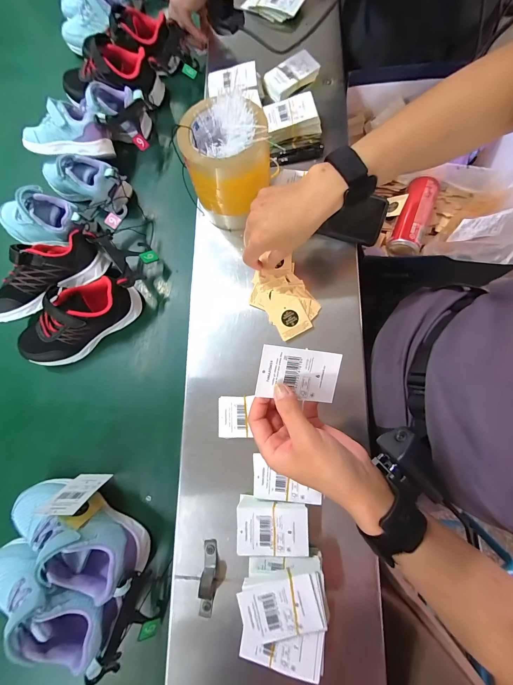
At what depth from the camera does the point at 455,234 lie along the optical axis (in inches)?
17.72

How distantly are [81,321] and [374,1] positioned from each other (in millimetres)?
709

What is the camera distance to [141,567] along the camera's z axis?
0.325 meters

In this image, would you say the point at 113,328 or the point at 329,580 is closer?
the point at 329,580

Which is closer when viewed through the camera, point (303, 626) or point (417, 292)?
point (303, 626)

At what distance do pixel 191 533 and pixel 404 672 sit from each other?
35.4cm

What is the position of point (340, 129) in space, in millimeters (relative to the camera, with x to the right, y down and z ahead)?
(136, -345, 444)

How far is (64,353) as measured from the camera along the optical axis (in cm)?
39.6

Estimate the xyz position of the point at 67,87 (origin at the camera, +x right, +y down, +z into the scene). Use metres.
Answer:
(-0.344, -0.463, 0.498)

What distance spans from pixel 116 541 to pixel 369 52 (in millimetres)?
925

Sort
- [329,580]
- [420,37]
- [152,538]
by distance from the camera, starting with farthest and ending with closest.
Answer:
[420,37] → [152,538] → [329,580]

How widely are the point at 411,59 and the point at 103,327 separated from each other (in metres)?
0.783

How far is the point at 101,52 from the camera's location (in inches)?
18.13

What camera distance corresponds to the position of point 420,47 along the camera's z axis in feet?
1.760

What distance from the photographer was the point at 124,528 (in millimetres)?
343

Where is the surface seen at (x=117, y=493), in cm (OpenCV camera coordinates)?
(-19.0, 20.6, 37.3)

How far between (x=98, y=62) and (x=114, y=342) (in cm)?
47.3

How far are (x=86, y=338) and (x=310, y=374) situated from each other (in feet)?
1.075

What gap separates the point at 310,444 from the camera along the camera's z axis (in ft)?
0.720

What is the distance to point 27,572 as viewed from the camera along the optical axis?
0.319 m

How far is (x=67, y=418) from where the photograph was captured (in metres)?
0.408

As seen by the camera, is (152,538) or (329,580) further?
(152,538)

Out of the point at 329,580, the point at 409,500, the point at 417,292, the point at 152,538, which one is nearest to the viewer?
the point at 409,500
